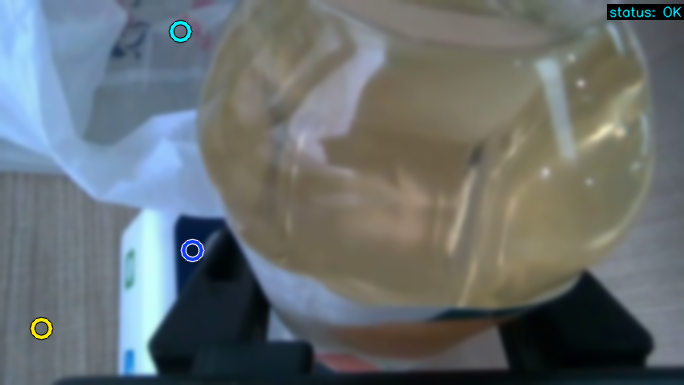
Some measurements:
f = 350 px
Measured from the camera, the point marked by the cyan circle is 26 centimetres away.
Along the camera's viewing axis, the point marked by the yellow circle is 16 centimetres out.
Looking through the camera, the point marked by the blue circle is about 16 centimetres away.
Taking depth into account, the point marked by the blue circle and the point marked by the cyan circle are 18 centimetres apart.
